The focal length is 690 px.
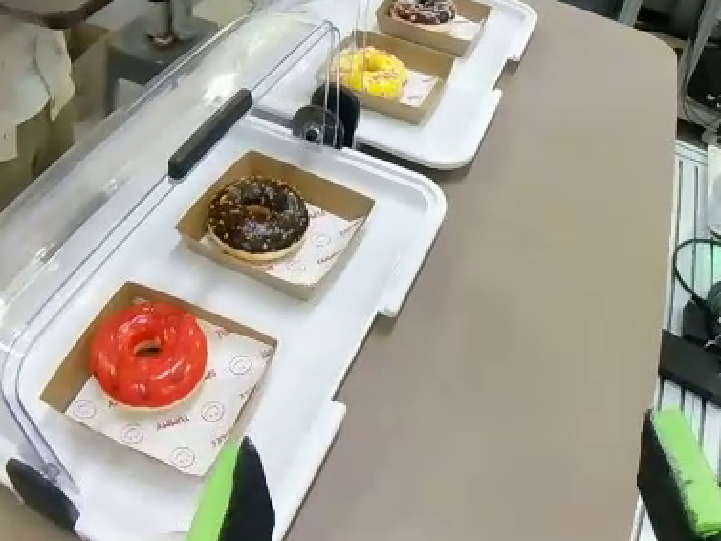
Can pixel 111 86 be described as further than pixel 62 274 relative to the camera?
Yes

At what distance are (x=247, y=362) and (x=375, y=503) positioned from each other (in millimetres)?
153

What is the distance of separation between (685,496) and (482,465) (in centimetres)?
43.0

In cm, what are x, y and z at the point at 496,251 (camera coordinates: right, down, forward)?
(13.4, -1.8, 67.5)

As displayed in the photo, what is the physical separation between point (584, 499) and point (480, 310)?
19.7cm

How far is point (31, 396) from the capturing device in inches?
19.71

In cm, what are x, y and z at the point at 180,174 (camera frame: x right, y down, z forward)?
(-11.1, -5.8, 41.4)

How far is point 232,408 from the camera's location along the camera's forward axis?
52.3cm

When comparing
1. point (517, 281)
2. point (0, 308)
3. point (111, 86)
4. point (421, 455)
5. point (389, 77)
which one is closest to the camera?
point (0, 308)

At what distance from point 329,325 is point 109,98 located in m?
1.54

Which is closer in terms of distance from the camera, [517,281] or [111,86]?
[517,281]

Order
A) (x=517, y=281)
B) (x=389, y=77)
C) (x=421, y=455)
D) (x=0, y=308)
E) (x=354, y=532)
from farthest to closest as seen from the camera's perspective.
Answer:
(x=389, y=77), (x=517, y=281), (x=421, y=455), (x=354, y=532), (x=0, y=308)

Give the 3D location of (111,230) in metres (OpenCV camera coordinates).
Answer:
(-0.146, -0.023, 0.389)

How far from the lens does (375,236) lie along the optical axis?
65.8 centimetres

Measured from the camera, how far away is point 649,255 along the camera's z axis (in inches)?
27.62

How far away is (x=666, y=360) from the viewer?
778 mm

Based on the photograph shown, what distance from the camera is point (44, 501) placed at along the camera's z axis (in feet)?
1.33

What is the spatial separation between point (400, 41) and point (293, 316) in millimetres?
479

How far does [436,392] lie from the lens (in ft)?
1.85

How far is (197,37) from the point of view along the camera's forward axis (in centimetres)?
177.9

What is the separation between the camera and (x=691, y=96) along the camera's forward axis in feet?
8.53

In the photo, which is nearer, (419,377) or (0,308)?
(0,308)

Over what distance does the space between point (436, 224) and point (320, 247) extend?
11.3 centimetres
